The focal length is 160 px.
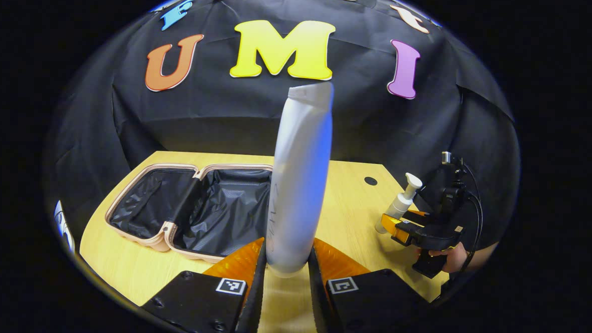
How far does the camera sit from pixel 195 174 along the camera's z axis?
0.363 metres

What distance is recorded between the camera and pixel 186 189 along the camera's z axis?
0.312 meters

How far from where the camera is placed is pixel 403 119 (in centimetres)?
50.6

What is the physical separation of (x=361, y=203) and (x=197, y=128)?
64.8 cm

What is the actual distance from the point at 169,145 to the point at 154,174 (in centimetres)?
25.7

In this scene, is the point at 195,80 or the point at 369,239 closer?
the point at 369,239

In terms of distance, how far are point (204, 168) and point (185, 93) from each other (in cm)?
35.5

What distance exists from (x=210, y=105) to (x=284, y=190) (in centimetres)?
55.1

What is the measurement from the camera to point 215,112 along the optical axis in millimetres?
482

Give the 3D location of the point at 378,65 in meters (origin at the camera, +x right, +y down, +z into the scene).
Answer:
(0.292, -0.403, 0.389)

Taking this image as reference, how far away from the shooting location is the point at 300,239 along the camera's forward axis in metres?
0.087

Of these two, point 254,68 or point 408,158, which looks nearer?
point 254,68

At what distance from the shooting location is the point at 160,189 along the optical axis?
31.0 cm

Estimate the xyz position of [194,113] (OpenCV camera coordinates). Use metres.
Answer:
(-0.376, -0.227, 0.473)

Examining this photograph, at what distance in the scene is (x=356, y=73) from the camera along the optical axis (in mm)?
417

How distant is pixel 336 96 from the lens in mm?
469

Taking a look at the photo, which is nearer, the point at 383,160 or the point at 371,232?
the point at 371,232

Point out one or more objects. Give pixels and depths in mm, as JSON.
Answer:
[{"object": "opened beige suitcase", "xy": [190, 209], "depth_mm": 284}, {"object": "tall white tube", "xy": [297, 174], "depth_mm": 75}]
